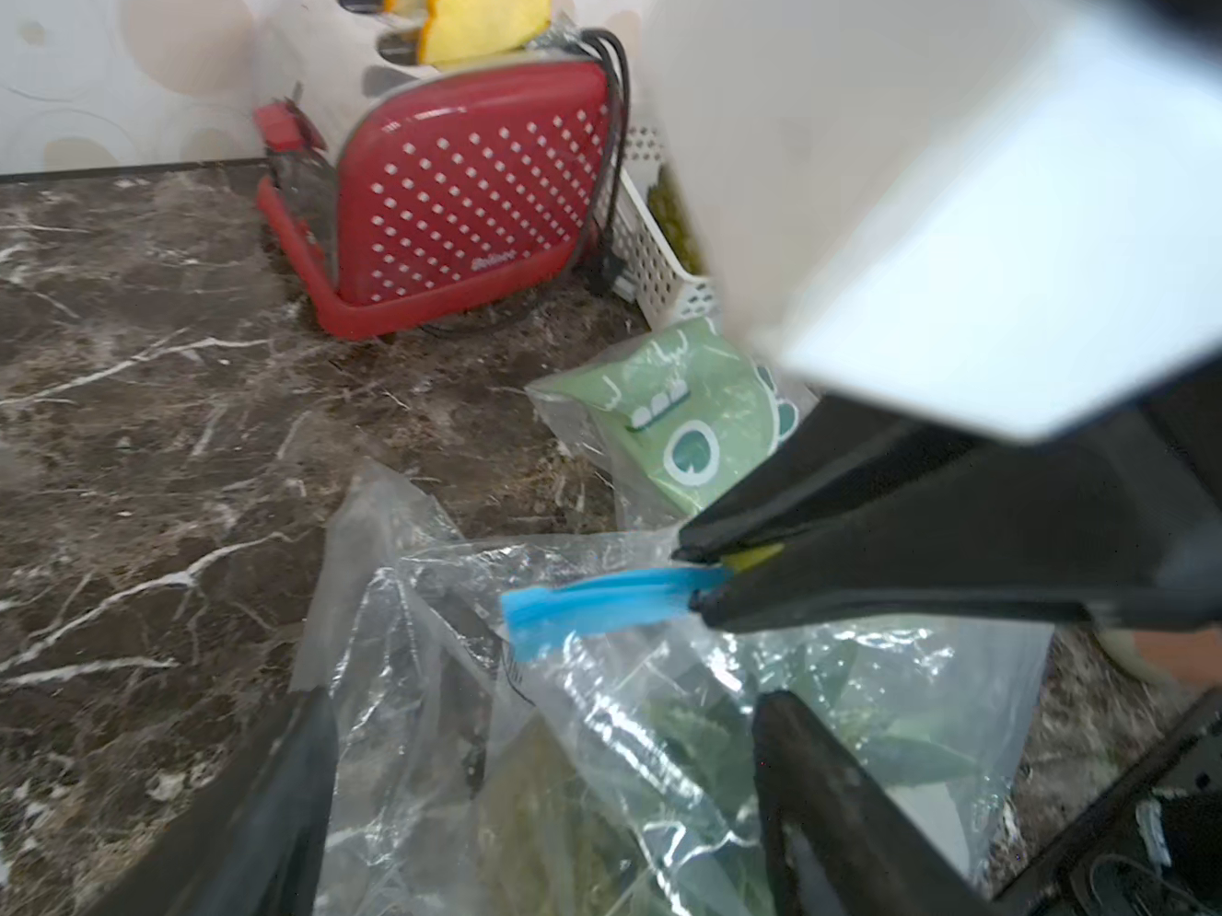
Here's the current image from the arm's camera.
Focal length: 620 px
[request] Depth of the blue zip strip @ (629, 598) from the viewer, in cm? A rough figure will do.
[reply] I'd say 13 cm.
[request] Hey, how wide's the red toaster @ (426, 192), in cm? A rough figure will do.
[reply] Around 26 cm, I'd say.
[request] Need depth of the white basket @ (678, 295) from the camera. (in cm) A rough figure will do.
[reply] Approximately 52 cm.
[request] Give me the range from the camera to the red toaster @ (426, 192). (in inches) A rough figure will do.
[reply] 17 in from the camera.
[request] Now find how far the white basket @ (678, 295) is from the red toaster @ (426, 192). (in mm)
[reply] Best guess: 226 mm.
